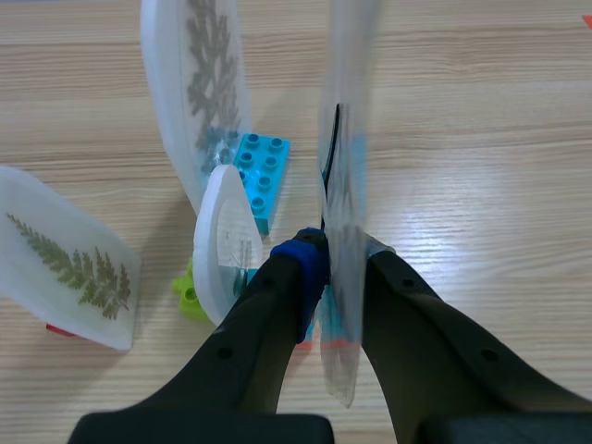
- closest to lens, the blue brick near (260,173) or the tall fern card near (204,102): The tall fern card
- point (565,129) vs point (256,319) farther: Point (565,129)
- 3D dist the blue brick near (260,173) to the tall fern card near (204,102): 6.9 cm
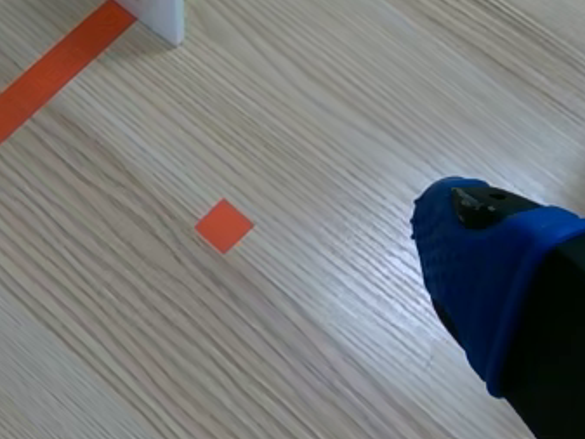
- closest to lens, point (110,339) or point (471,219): Point (471,219)
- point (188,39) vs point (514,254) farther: Point (188,39)
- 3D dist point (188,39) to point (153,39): 1.8 cm
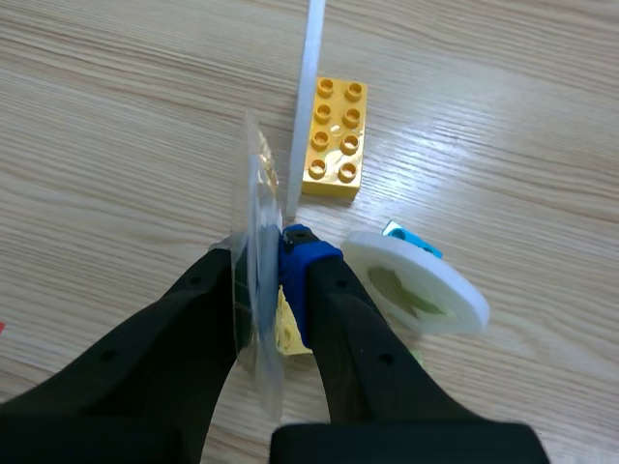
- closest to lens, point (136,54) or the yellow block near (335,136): The yellow block near (335,136)
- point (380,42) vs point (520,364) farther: Point (380,42)
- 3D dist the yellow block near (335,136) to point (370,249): 9.4 cm
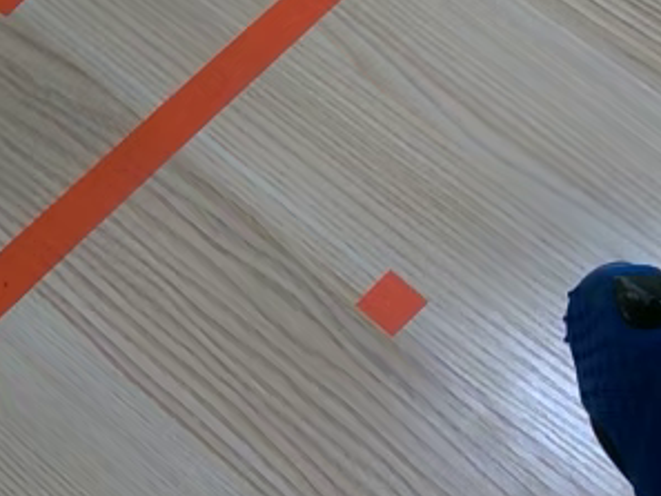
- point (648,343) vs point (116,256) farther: Point (116,256)
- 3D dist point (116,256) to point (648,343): 26.3 cm
